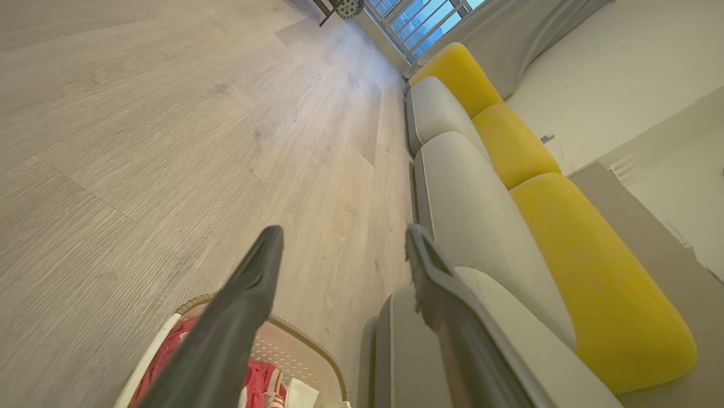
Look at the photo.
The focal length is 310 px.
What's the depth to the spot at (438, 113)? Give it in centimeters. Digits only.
201

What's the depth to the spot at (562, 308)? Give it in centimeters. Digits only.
117

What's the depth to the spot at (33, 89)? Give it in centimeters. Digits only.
50

